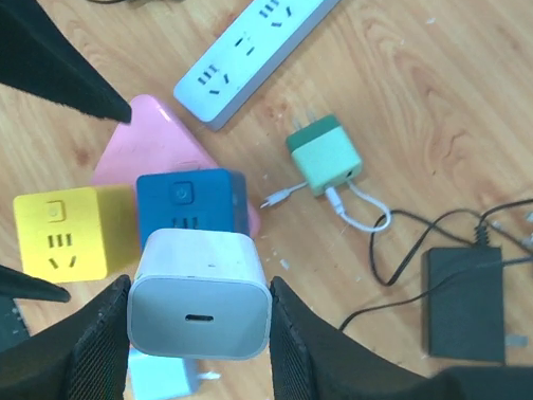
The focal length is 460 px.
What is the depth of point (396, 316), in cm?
32.3
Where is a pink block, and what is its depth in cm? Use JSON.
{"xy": [153, 147], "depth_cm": 33.7}
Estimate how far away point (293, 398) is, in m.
0.09
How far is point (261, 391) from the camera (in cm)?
33.6
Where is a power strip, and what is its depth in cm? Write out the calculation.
Position in the image: (294, 2)
Endpoints: (242, 14), (286, 55)
Size in the image = sqrt((286 - 242)**2 + (55 - 14)**2) = 60 px
Actual size ~ 4.7 cm
Depth = focal length * actual size / size in the image = 460 * 4.7 / 60 = 36.0 cm
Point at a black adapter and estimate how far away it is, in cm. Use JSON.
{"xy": [465, 301], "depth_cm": 28.6}
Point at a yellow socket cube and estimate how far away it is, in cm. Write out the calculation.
Position in the image: (76, 223)
Endpoints: (72, 190), (83, 280)
Size in the image = sqrt((83 - 72)**2 + (280 - 190)**2) = 91 px
Actual size ~ 5.7 cm
Depth = focal length * actual size / size in the image = 460 * 5.7 / 91 = 28.8 cm
